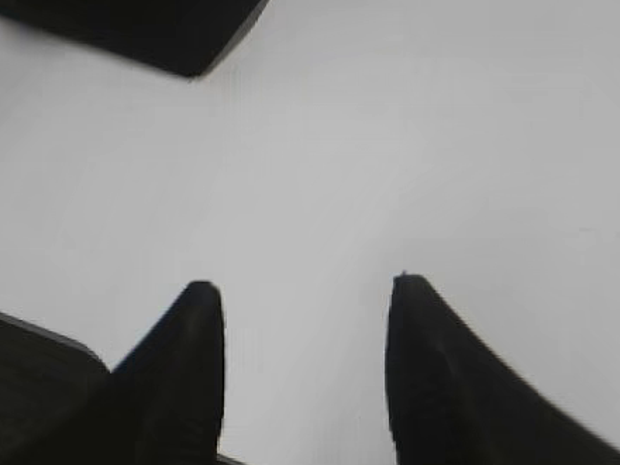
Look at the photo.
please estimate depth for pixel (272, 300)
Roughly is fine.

Roughly 14 in from the viewpoint.

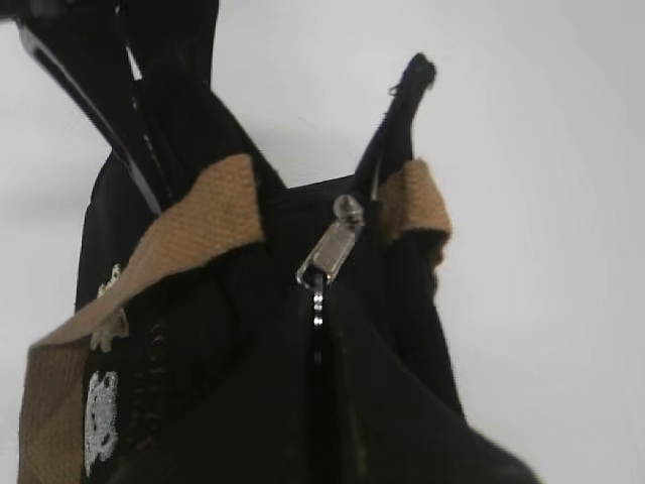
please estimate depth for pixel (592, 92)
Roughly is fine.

Roughly 19 in from the viewpoint.

